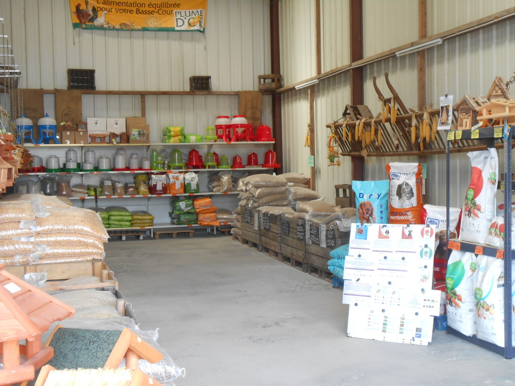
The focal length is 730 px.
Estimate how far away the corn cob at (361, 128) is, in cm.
1035.0
